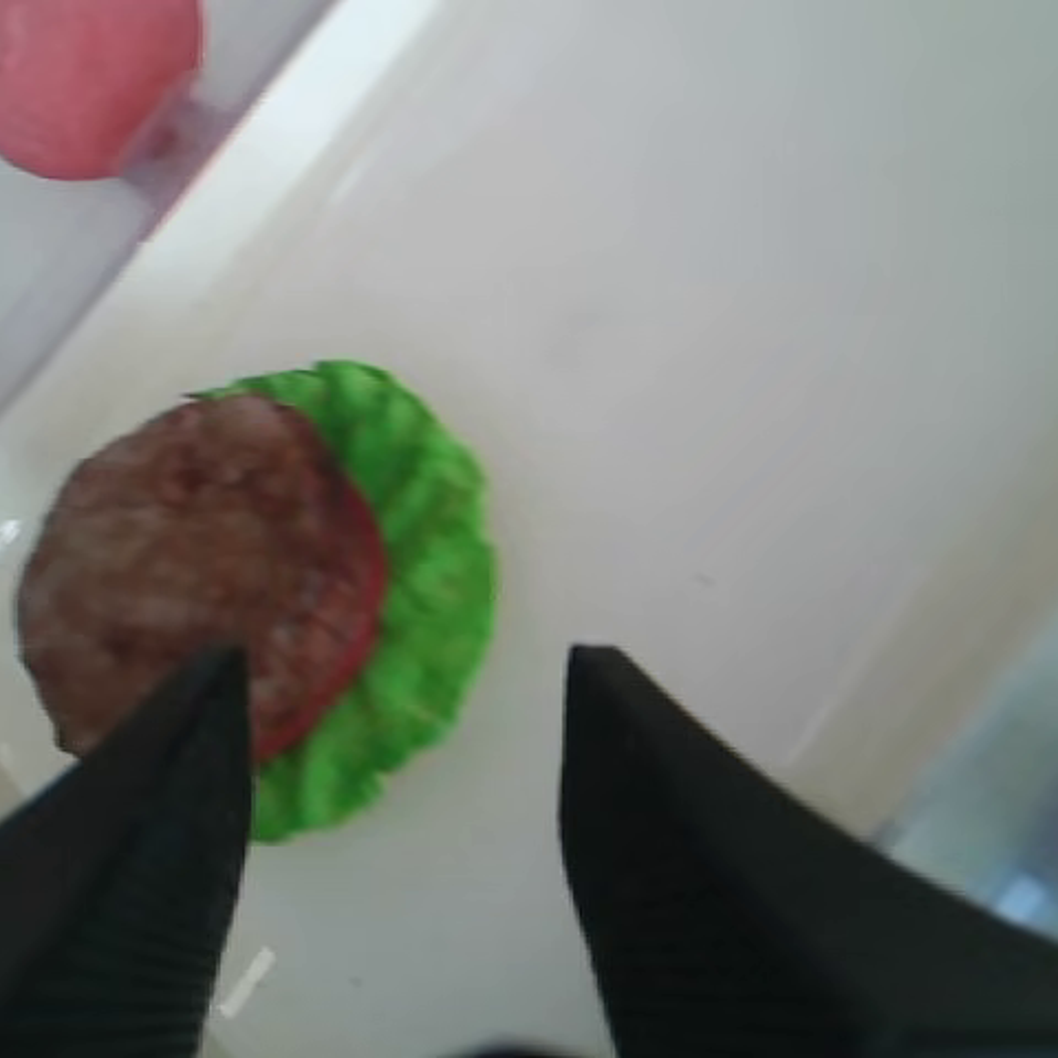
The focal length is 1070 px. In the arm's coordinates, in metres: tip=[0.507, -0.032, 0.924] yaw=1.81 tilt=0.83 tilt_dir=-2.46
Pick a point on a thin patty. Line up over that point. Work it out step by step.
Thin patty: at (217, 527)
Where the gripper would land: (654, 802)
Error right in the picture ≈ -0.085 m
Error up in the picture ≈ 0.060 m
Picture right, in the arm's axes = (cos(yaw), sin(yaw)) = (cos(1.81), sin(1.81)) = (-0.237, 0.972)
Picture up, in the arm's axes = (-sin(yaw), cos(yaw)) = (-0.972, -0.237)
Move = error right × picture right + error up × picture up = -0.085 × (-0.237, 0.972) + 0.060 × (-0.972, -0.237) = (-0.038, -0.097) m
Target = tip + move = (0.507, -0.032) + (-0.038, -0.097) = (0.469, -0.129) m
Length of the move = √((-0.038)² + (-0.097)²) = 0.104 m
Lined up to begin with (within 0.02 m)? 0.104 ≥ 0.02, so no
